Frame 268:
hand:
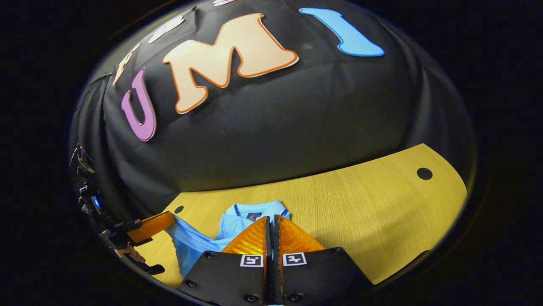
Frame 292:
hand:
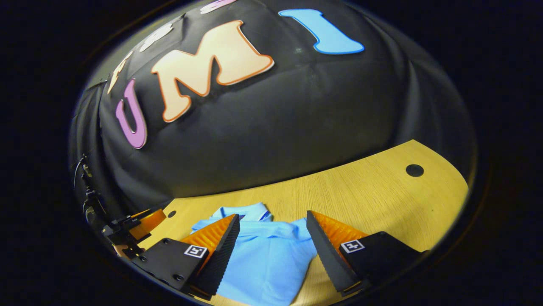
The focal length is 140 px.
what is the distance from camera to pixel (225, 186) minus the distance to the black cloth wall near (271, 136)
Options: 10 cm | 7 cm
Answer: 10 cm
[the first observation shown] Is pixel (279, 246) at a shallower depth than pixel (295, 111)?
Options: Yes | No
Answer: Yes
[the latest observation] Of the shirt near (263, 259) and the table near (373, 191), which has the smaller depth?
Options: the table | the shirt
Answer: the shirt
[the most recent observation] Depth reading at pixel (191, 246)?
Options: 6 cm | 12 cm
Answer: 6 cm
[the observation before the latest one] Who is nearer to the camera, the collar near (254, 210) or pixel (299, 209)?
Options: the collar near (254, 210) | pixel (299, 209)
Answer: pixel (299, 209)
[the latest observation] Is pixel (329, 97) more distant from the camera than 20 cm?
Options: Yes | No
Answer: Yes
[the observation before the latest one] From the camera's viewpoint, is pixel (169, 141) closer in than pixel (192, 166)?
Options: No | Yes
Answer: Yes
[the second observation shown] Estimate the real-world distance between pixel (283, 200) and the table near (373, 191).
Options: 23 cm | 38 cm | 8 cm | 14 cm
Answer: 23 cm
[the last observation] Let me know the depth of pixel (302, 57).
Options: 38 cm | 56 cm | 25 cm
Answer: 25 cm
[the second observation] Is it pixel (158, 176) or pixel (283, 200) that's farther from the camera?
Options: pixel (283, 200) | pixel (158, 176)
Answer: pixel (158, 176)
